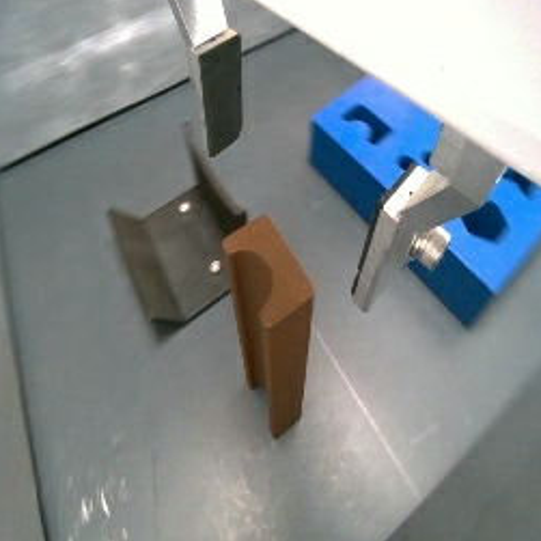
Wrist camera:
depth from camera for the point at (117, 294)
Tell me briefly. Depth: 348 millimetres.
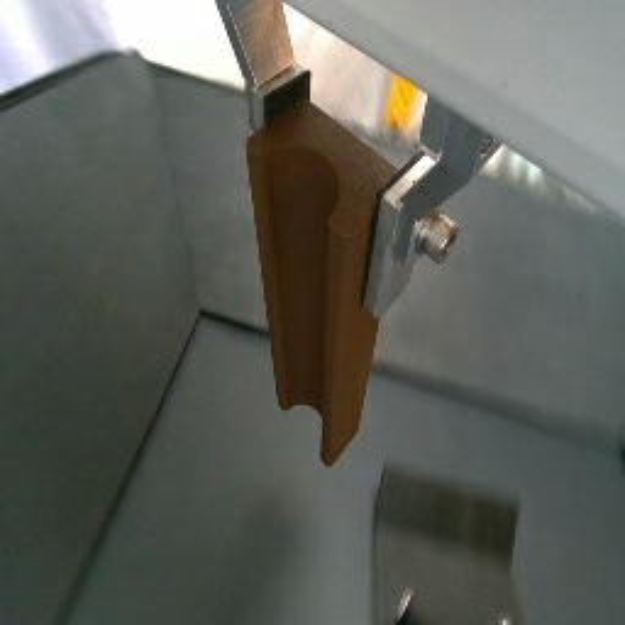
depth from camera for the point at (423, 194)
Tell me briefly. Depth: 103 millimetres.
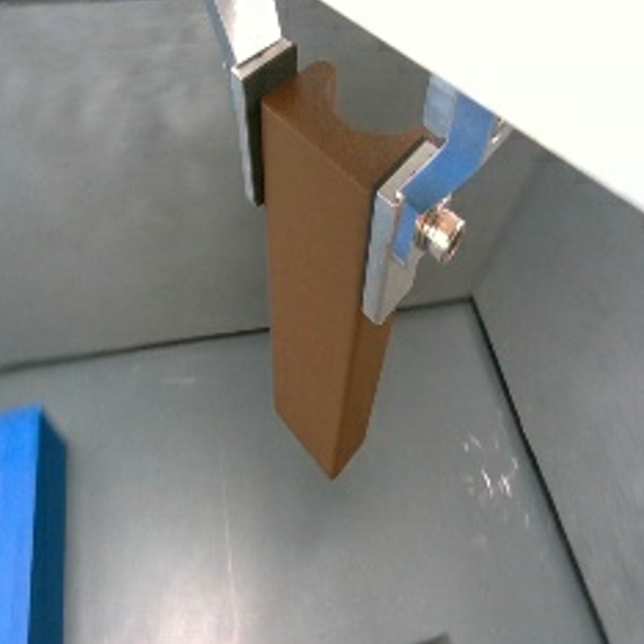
depth from camera for the point at (64, 317)
Tell me briefly. Depth: 346 millimetres.
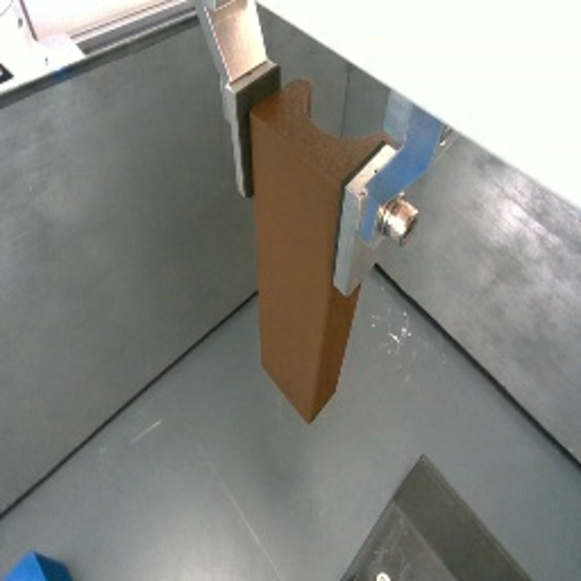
depth from camera for the point at (346, 37)
Tell me briefly. Depth: 80 millimetres.
